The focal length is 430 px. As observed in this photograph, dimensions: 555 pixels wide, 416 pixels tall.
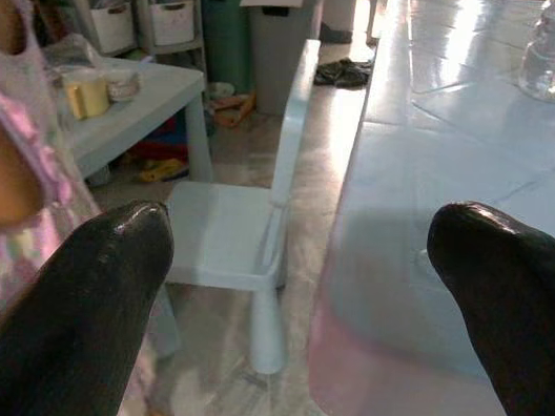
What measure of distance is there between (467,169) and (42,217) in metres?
0.371

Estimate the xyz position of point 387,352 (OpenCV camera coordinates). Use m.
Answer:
(0.032, 0.042, 0.125)

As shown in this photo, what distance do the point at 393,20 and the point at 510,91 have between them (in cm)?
24.7

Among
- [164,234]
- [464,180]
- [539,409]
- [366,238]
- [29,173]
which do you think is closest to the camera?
[539,409]

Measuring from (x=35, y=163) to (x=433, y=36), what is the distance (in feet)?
1.359

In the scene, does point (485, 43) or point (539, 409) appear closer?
point (539, 409)

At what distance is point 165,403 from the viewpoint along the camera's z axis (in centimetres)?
87.3

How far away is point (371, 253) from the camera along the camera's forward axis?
0.157 meters

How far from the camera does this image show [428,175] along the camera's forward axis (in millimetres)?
205

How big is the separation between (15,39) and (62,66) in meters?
0.723

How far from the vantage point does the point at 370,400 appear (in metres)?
0.139

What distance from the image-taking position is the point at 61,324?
0.195 feet

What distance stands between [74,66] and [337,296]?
3.638ft

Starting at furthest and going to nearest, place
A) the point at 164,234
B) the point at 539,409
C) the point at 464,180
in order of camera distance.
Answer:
the point at 464,180
the point at 164,234
the point at 539,409

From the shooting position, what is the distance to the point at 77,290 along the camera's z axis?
6.4 cm

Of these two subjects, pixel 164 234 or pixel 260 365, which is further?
pixel 260 365

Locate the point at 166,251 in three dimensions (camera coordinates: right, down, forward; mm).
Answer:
(-27, 10, 104)

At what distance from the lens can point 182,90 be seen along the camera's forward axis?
1.018m

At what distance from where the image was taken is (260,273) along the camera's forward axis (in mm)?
781

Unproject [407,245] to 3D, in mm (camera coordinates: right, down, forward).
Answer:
(49, 14, 161)

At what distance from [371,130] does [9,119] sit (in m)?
0.300

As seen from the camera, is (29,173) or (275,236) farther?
(275,236)

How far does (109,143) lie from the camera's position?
0.829 m
